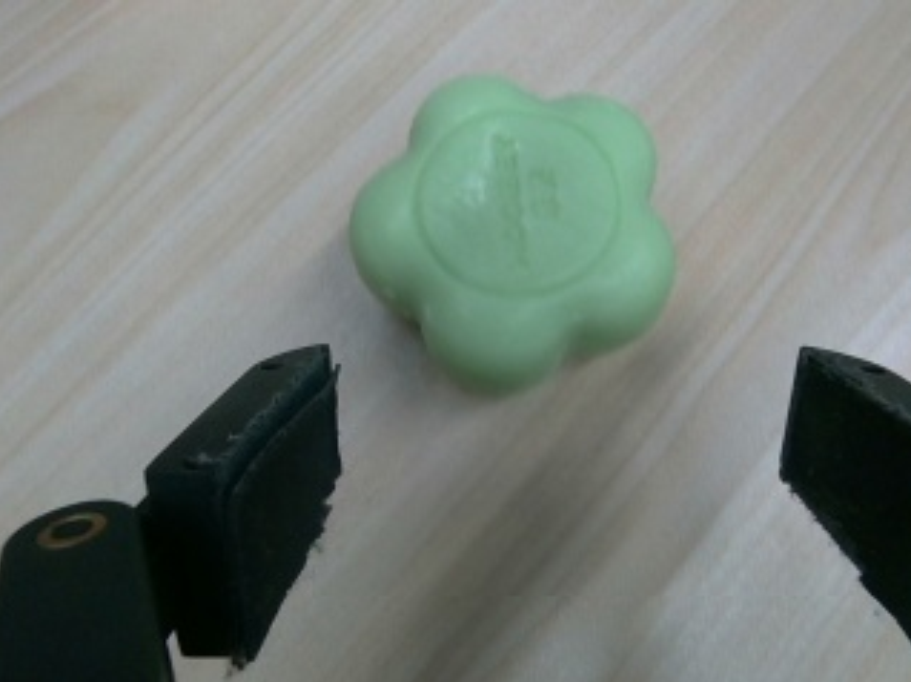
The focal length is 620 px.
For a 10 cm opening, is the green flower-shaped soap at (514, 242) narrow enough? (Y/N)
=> Y.
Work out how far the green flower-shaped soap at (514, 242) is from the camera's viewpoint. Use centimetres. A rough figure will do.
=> 11 cm.
